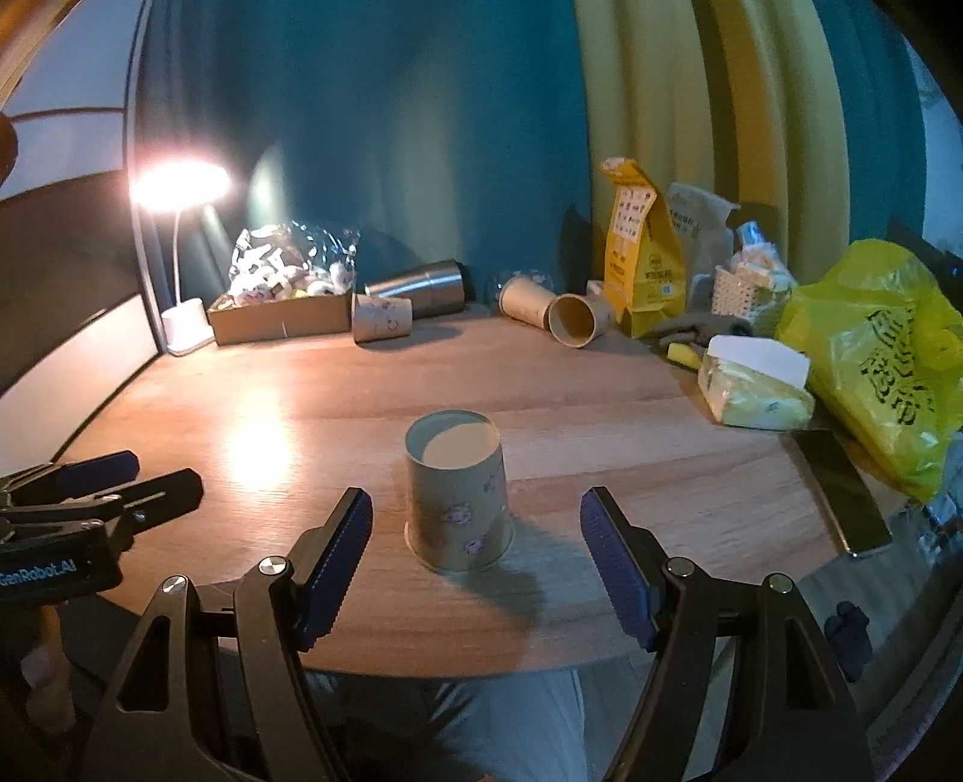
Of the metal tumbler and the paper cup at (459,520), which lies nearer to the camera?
the paper cup
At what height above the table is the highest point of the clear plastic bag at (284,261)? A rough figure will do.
168 mm
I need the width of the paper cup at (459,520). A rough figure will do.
54 mm
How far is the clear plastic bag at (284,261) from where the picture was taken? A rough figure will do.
542 mm
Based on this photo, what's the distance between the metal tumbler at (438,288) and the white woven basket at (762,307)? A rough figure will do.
491 mm
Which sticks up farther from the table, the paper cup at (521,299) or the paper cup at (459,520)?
the paper cup at (459,520)
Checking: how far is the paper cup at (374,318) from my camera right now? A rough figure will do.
496 mm
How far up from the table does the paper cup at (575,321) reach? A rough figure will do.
65 mm
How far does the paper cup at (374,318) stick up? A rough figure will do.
59 mm
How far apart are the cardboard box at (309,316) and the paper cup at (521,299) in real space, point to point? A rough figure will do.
334 mm
